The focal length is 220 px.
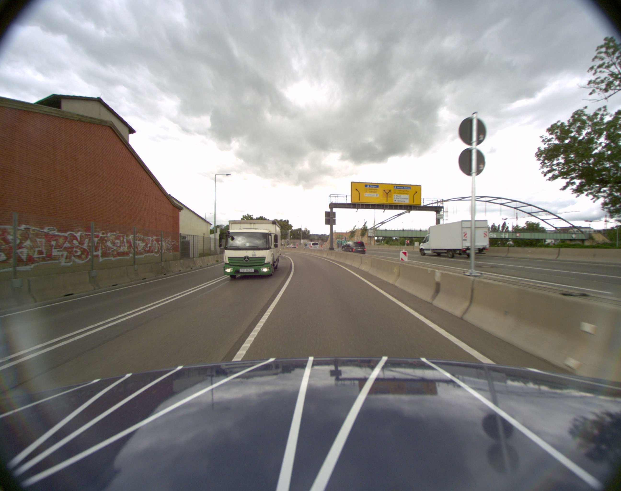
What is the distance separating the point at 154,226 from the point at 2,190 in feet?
31.5

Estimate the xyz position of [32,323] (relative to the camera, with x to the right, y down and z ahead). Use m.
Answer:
(-7.02, 1.89, 5.48)

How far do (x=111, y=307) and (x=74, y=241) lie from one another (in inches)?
251

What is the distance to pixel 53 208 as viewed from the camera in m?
9.29

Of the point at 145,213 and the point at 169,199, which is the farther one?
the point at 169,199

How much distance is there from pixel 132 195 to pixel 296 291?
13882 mm

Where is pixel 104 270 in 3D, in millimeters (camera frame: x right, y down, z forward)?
(-11402, 1226, 12021)

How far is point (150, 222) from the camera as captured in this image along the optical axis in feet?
54.0

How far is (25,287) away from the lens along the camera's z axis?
701 cm

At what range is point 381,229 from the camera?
6658 centimetres

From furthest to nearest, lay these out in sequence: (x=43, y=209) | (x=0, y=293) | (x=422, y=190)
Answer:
(x=422, y=190) → (x=43, y=209) → (x=0, y=293)

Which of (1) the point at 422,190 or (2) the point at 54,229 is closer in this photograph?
(2) the point at 54,229

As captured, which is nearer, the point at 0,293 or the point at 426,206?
the point at 0,293

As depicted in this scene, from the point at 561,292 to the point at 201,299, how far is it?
37.0ft

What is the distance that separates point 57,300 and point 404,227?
234 feet

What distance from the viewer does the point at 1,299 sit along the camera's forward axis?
6.42 m

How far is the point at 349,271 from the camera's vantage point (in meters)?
12.6

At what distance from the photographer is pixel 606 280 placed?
26.0ft

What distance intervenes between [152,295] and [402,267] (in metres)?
9.26

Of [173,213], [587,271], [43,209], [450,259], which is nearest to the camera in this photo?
[43,209]

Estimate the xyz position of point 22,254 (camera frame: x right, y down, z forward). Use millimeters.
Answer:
(-10825, 256, 8152)

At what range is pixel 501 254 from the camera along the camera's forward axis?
59.8ft

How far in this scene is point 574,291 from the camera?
648 cm
